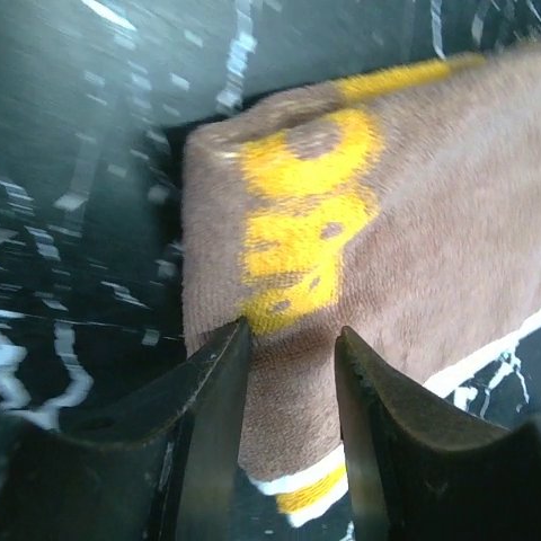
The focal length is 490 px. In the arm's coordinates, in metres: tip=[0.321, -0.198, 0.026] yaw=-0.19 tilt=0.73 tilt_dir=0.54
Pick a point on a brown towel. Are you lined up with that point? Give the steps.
Brown towel: pixel (431, 200)
Where the gripper would land if it went straight down: (287, 336)
Error right in the picture ≈ 0.052 m
Error up in the picture ≈ 0.036 m
Picture right, in the arm's axes = (cos(yaw), sin(yaw)) = (cos(-0.19), sin(-0.19)) = (0.982, -0.189)
Picture up, in the arm's axes = (-sin(yaw), cos(yaw)) = (0.189, 0.982)
Move = error right * picture right + error up * picture up = 0.052 * (0.982, -0.189) + 0.036 * (0.189, 0.982) = (0.058, 0.026) m
New position = tip + move = (0.321, -0.198) + (0.058, 0.026) = (0.379, -0.172) m
Length of the move = sqrt(0.058^2 + 0.026^2) = 0.064 m
Lined up (within 0.02 m)? 0.064 >= 0.02, so no
